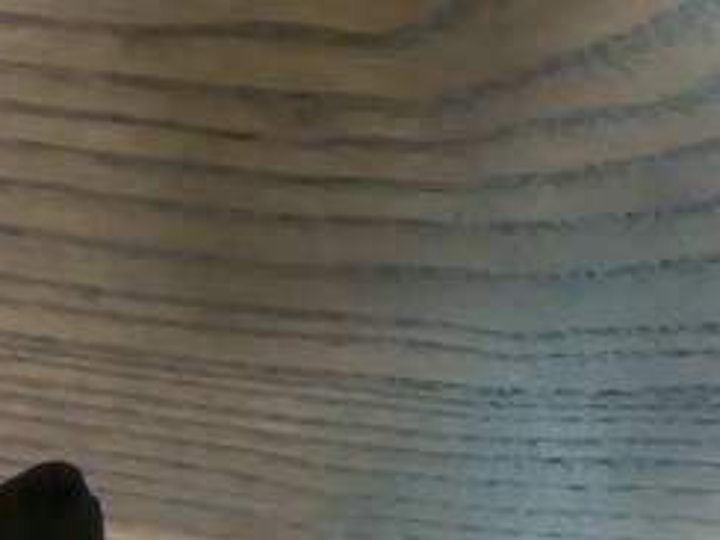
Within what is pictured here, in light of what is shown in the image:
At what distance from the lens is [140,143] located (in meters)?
0.16

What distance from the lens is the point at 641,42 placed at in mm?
122

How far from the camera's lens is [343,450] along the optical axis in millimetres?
173

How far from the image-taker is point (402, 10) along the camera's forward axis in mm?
132

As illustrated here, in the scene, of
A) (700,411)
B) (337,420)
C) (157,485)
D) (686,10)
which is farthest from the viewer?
(157,485)

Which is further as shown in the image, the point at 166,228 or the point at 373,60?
the point at 166,228

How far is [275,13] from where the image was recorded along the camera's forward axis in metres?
0.14

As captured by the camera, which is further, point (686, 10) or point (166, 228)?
point (166, 228)

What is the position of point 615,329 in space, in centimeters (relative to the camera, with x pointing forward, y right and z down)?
(14.4, 3.9, 0.9)

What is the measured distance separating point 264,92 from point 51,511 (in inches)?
2.69

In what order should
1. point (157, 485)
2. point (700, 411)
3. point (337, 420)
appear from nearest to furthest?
point (700, 411) < point (337, 420) < point (157, 485)

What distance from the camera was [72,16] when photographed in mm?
150

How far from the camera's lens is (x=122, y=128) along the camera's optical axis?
0.514ft

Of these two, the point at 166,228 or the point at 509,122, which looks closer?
the point at 509,122

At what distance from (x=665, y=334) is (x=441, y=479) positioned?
0.05 metres

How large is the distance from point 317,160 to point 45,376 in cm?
7.0

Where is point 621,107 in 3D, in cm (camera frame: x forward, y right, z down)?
(12.7, 3.6, -2.2)

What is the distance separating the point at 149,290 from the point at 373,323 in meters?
0.04

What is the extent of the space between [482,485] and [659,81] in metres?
0.08

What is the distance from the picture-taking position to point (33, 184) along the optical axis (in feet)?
0.55

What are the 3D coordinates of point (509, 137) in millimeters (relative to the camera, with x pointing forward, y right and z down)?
(135, 21, -19)

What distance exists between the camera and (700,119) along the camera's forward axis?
124 mm

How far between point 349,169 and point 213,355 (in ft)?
0.14
